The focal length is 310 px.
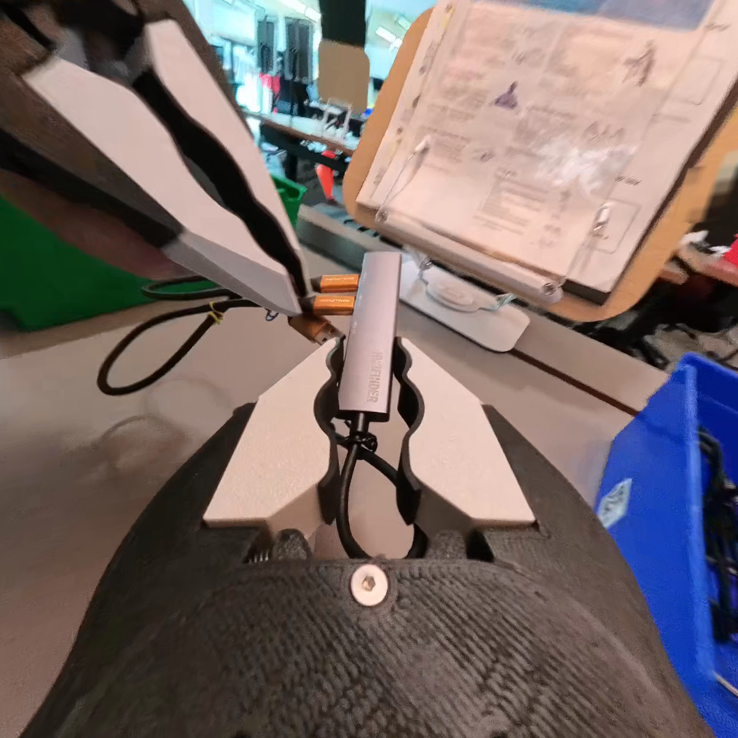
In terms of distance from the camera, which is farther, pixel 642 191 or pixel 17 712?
pixel 642 191

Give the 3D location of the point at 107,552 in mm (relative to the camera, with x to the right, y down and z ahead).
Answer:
(-130, 91, 153)

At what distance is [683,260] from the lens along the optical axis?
132.1 cm

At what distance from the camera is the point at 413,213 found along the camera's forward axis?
0.339 meters

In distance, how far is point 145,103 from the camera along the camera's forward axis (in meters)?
0.090

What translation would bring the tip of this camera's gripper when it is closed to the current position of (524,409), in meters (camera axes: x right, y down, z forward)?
(0.161, 0.056, 0.167)

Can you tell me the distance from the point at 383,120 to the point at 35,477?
0.437 m

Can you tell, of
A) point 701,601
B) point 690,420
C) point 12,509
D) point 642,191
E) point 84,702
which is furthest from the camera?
point 642,191

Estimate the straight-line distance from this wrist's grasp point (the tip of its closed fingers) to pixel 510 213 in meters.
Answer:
0.261

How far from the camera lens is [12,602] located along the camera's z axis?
13.3cm

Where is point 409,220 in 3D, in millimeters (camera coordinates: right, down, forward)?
(44, -162, 340)

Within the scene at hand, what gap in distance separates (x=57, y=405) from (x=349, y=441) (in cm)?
21.8

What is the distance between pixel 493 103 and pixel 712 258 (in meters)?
1.664

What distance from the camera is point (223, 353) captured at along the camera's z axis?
277 mm

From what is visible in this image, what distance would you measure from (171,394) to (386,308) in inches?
7.21

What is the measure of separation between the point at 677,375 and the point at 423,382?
0.275 metres

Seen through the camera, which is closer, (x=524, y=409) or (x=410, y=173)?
(x=524, y=409)

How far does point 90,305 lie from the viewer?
263mm

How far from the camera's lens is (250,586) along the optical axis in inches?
1.94

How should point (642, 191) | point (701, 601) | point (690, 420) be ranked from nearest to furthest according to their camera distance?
1. point (701, 601)
2. point (690, 420)
3. point (642, 191)

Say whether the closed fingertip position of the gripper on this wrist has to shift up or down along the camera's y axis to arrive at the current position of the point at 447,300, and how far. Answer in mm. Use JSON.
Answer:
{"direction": "up", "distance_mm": 87}

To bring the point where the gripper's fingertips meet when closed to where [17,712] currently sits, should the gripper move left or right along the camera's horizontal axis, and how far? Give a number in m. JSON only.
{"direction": "left", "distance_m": 0.128}

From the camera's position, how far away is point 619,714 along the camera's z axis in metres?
0.038

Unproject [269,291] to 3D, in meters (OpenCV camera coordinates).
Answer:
(-0.042, -0.033, 0.131)

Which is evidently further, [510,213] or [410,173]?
[410,173]

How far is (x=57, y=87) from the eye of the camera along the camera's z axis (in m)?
0.073

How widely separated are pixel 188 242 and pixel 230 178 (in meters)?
0.041
